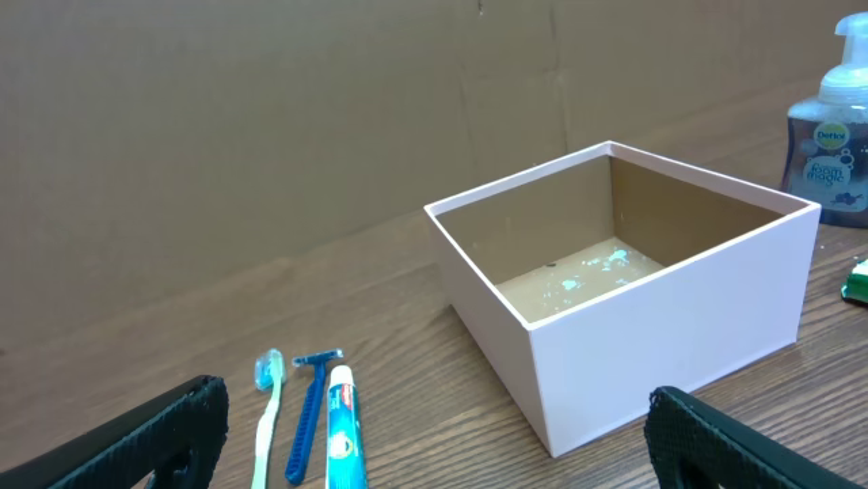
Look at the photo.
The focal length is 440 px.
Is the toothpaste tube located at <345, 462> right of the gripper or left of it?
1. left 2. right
1
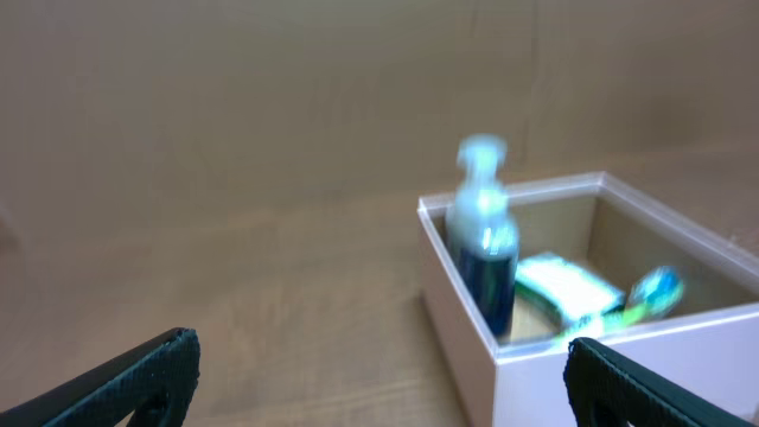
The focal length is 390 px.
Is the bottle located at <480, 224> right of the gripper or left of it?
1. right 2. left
1
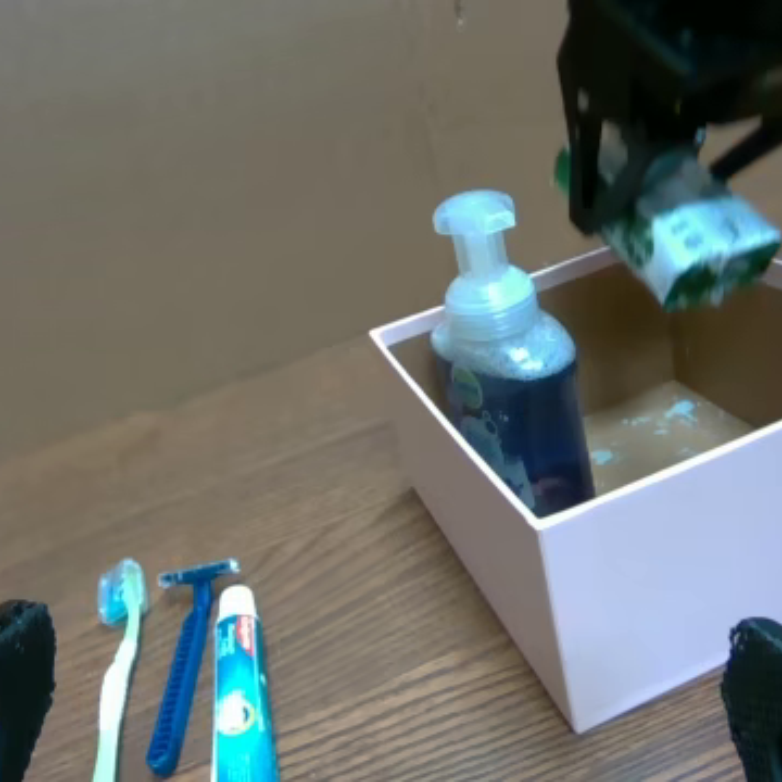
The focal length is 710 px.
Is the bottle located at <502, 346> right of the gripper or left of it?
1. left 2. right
2
